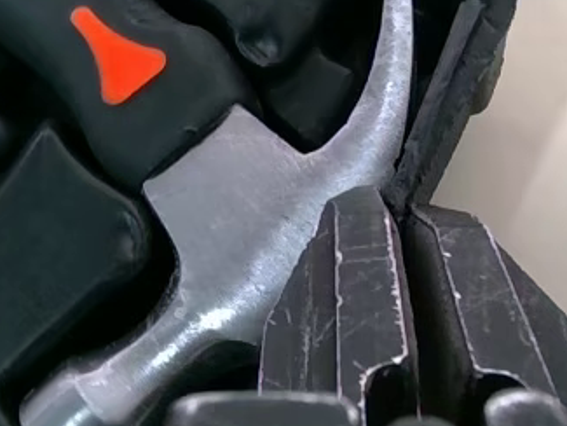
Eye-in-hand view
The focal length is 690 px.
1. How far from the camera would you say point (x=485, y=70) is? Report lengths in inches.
4.1 in from the camera.
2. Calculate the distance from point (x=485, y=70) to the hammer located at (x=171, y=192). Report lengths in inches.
Estimated: 2.2 in.
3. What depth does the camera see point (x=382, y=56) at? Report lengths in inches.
Depth: 4.4 in.
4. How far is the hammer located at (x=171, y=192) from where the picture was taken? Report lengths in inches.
4.8 in or so.
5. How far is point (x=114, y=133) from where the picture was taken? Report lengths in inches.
Roughly 5.1 in from the viewpoint.
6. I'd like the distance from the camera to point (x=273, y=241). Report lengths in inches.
Maybe 4.2 in.
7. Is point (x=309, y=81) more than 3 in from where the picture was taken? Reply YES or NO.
YES
